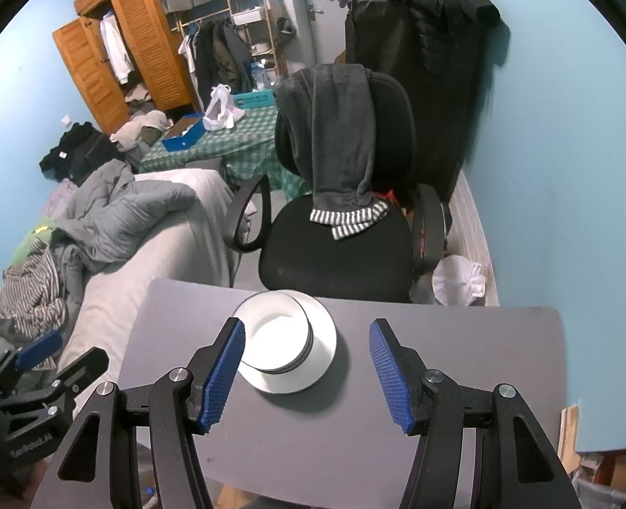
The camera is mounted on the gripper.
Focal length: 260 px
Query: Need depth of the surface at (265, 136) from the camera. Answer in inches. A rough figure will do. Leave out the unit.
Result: 55
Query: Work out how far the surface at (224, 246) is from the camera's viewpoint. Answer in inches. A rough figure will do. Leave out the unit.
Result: 50
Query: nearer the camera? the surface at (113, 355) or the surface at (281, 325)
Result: surface at (281, 325)
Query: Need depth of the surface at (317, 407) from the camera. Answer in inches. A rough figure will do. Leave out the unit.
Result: 15
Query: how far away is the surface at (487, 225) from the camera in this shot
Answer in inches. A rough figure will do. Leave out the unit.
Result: 31
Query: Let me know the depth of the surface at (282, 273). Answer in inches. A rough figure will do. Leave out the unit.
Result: 31
